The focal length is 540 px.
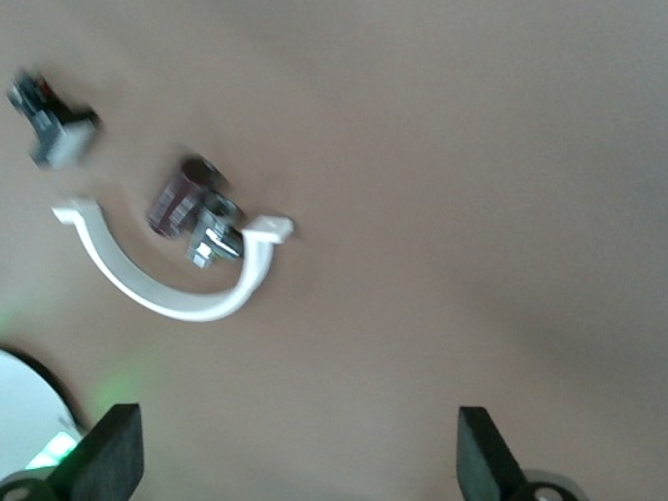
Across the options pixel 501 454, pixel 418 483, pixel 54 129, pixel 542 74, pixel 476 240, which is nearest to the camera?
pixel 501 454

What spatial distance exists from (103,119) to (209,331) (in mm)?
195

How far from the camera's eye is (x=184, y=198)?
372 mm

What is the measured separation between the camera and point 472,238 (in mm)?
350

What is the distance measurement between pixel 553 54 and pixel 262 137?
18.5 centimetres

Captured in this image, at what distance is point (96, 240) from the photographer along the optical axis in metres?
0.43

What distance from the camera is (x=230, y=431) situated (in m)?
0.53

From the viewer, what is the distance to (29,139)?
1.387 feet

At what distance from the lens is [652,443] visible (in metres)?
0.39

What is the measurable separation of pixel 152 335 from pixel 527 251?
33.8cm

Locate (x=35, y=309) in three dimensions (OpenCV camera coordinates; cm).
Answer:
(-29.6, 5.8, 53.0)

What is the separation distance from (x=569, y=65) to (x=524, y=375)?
0.723 ft

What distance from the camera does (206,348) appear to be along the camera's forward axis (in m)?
0.48

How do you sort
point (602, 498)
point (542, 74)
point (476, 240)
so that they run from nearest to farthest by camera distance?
point (542, 74) < point (476, 240) < point (602, 498)

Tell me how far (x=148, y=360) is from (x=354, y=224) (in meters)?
0.27

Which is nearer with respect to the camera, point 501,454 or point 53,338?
point 501,454

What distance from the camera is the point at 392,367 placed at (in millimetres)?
427

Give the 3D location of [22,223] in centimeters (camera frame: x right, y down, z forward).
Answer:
(-27.8, -2.4, 47.5)

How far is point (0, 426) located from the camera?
54.0 centimetres

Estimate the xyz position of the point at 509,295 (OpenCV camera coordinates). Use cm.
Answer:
(11.9, 3.0, 36.3)

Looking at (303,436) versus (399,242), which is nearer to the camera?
(399,242)

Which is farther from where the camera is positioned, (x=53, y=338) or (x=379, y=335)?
(x=53, y=338)

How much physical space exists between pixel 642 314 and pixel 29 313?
21.24 inches
